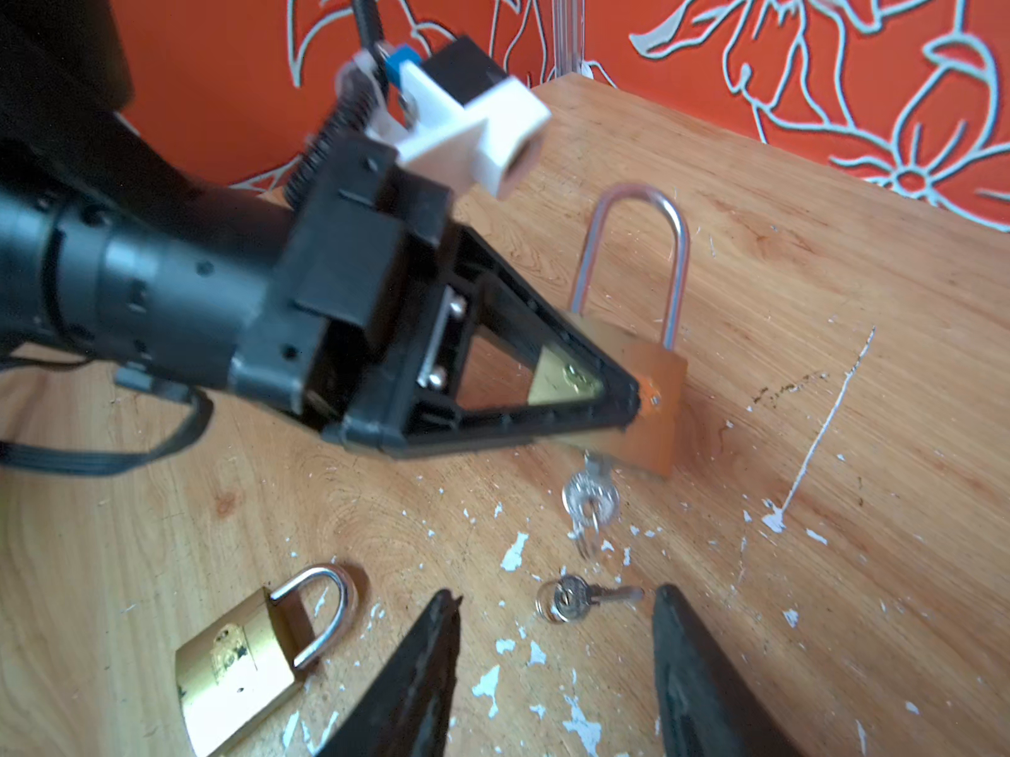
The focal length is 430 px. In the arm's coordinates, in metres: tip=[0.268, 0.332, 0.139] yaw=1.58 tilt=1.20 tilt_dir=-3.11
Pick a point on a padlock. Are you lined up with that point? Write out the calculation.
Padlock: pixel (239, 668)
Spot straight below the gripper: (570, 691)
Offset right in the picture ≈ -0.145 m
Offset up in the picture ≈ 0.007 m
Picture right, in the arm's axes = (cos(yaw), sin(yaw)) = (cos(1.58), sin(1.58)) = (-0.009, 1.000)
Picture up, in the arm's axes = (-sin(yaw), cos(yaw)) = (-1.000, -0.009)
Move = offset right × picture right + offset up × picture up = -0.145 × (-0.009, 1.000) + 0.007 × (-1.000, -0.009) = (-0.006, -0.145) m
Target = tip + move = (0.268, 0.332) + (-0.006, -0.145) = (0.262, 0.187) m
Length of the move = √((-0.006)² + (-0.145)²) = 0.145 m
Lined up (within 0.02 m)? 0.145 ≥ 0.02, so no
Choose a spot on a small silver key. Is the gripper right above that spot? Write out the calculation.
Small silver key: pixel (567, 597)
Spot straight below the gripper: (570, 691)
Offset right in the picture ≈ 0.000 m
Offset up in the picture ≈ 0.035 m
Picture right, in the arm's axes = (cos(yaw), sin(yaw)) = (cos(1.58), sin(1.58)) = (-0.009, 1.000)
Picture up, in the arm's axes = (-sin(yaw), cos(yaw)) = (-1.000, -0.009)
Move = offset right × picture right + offset up × picture up = 0.000 × (-0.009, 1.000) + 0.035 × (-1.000, -0.009) = (-0.035, 0.000) m
Target = tip + move = (0.268, 0.332) + (-0.035, 0.000) = (0.233, 0.332) m
Length of the move = √((-0.035)² + 0.000²) = 0.035 m
Lined up (within 0.02 m)? 0.035 ≥ 0.02, so no
